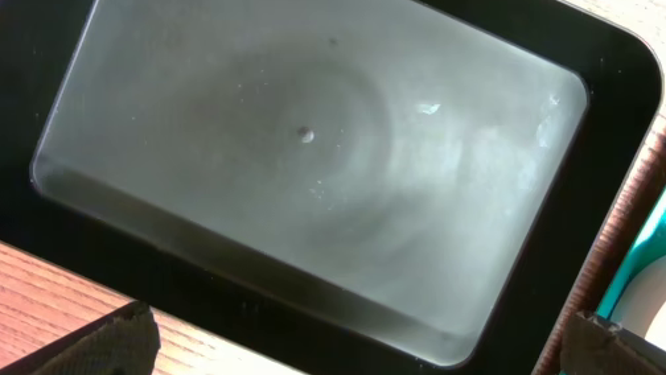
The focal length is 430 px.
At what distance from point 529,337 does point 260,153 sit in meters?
0.155

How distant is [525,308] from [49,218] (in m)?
0.238

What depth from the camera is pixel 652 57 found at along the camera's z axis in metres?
0.164

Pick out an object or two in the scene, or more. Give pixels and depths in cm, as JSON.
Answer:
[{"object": "black tray", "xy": [17, 93], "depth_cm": 21.2}]

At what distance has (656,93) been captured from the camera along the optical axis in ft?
0.543

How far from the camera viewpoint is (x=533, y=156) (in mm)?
212

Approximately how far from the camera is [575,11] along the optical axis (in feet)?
0.545

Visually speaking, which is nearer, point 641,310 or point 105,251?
point 641,310

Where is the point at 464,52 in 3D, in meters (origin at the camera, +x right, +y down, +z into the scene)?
(0.067, -0.069, 0.211)

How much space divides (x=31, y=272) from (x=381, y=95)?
0.212 metres

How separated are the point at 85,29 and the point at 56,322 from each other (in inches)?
6.24

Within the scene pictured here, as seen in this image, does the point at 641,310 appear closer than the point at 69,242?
Yes

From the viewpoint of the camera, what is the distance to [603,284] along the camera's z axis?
0.215 m

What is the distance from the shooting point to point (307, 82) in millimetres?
220

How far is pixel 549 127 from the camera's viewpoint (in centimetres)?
21.0

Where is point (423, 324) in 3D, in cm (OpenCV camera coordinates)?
(4.8, 7.2, 22.5)

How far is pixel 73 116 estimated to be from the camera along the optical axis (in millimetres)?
232
